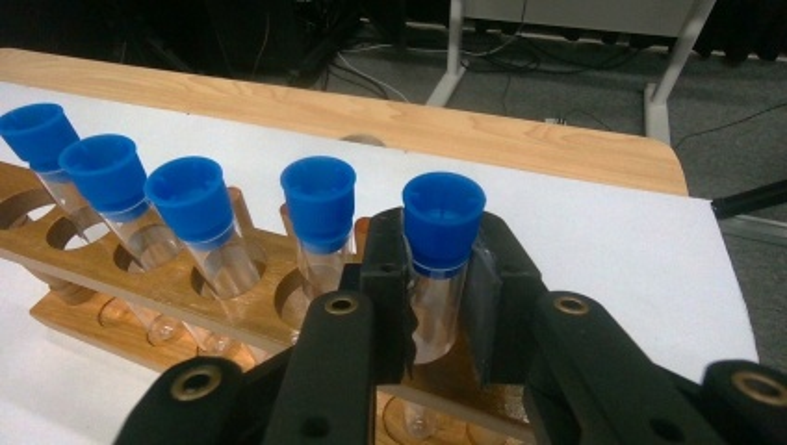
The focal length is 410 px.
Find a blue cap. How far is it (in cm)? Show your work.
Position in the image: (318, 178)
Edges: (318, 156), (318, 253)
Span in pixels = 253 - 156 = 97 px
Real span ≈ 2.0 cm
Depth = focal length * real span / span in pixels = 410 * 2.0 / 97 = 8.5 cm
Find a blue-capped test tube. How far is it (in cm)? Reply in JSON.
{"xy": [99, 160], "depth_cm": 10.2}
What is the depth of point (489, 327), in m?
0.075
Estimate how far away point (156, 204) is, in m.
0.077
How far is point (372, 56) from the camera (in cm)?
186.4
